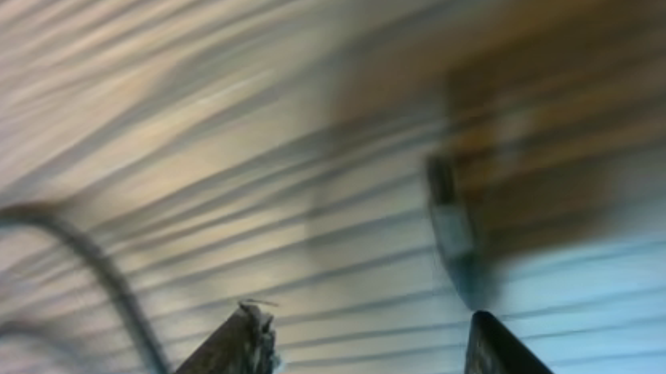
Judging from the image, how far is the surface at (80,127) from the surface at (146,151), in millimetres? approx 20 millimetres
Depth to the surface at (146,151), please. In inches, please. 5.1 inches, roughly.
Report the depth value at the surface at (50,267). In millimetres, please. 166 millimetres or so.
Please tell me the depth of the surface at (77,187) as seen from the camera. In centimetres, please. That's 14.4 centimetres.
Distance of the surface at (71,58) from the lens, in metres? Roughly 0.125 metres from the viewpoint.
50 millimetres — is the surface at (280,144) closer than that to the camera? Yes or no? no
